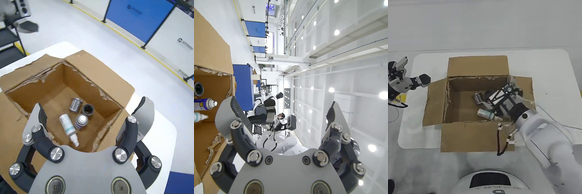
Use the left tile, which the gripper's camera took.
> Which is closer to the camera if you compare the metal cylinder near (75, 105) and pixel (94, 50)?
The metal cylinder near (75, 105).
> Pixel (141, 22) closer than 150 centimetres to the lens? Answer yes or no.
no
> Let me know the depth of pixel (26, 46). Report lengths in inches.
Approximately 54.4 inches.
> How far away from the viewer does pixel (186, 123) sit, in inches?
The depth is 64.1 inches.
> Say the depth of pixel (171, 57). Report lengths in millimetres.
Around 2313 millimetres.
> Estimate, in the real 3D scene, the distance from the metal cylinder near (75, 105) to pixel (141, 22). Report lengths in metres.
I'd say 2.848 metres.
